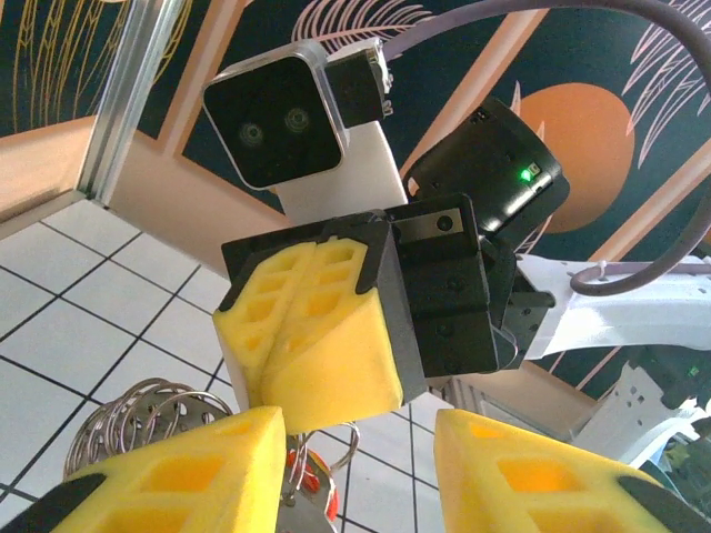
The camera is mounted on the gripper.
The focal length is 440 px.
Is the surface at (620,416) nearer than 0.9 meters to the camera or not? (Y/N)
Y
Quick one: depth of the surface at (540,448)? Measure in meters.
About 0.072 meters from the camera.
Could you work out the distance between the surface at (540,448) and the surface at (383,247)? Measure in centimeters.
The distance is about 7.2 centimeters.
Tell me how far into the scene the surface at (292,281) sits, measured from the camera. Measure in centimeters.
Roughly 13.2 centimeters.
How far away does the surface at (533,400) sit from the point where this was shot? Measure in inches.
The depth is 34.7 inches.
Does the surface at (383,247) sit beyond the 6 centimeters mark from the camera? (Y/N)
Y
